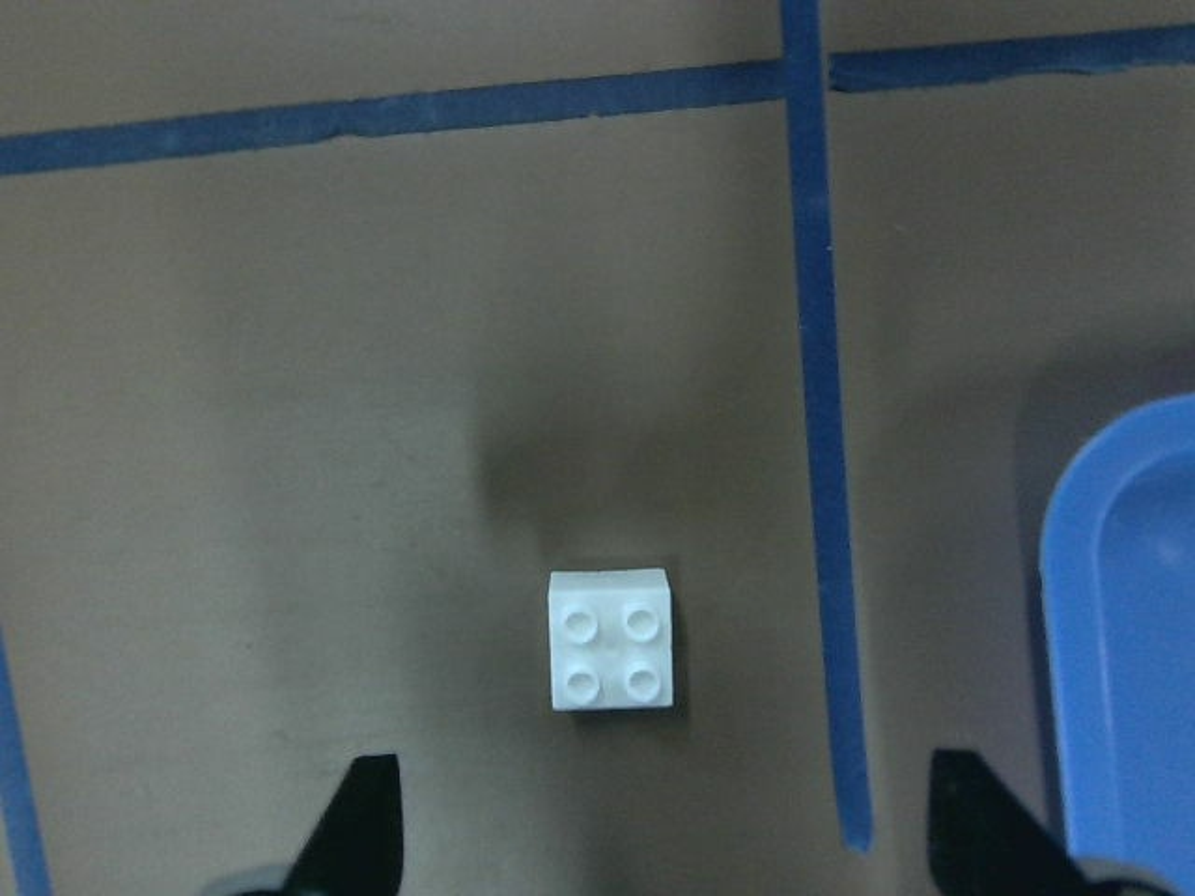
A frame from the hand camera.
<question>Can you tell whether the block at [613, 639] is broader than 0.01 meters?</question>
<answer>Yes</answer>
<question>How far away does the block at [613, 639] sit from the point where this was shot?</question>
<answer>Approx. 22.8 centimeters</answer>
